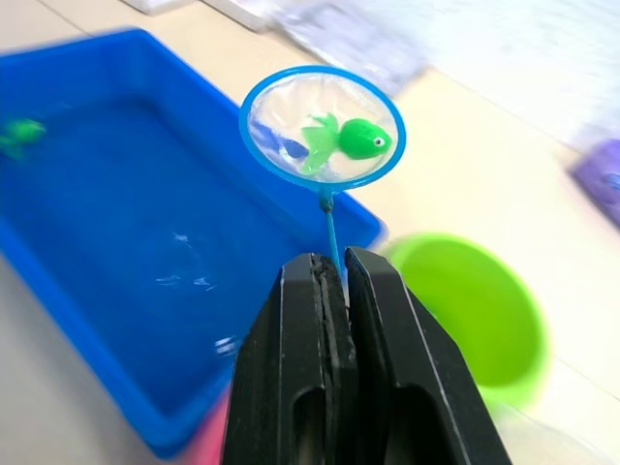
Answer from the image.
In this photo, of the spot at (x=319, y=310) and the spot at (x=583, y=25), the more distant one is the spot at (x=583, y=25).
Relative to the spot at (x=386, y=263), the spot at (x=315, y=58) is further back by 46 cm.
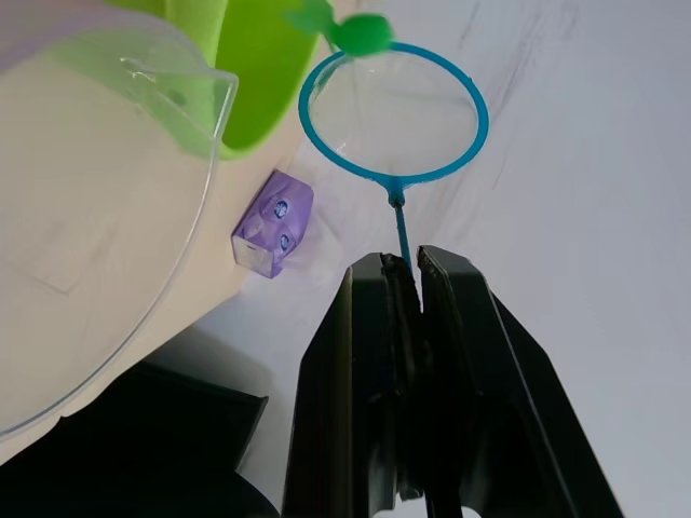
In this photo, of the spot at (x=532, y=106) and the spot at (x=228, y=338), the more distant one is the spot at (x=228, y=338).
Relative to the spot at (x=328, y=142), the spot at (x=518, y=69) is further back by 46 cm.
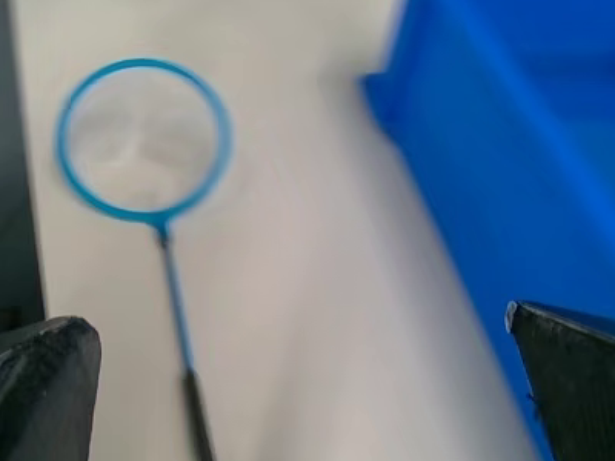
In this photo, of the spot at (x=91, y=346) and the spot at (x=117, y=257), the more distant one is the spot at (x=117, y=257).
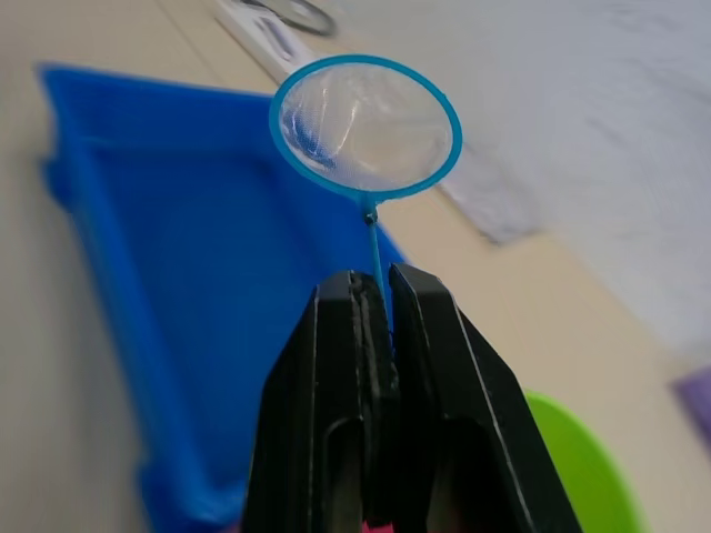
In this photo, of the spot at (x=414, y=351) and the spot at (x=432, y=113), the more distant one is the spot at (x=432, y=113).
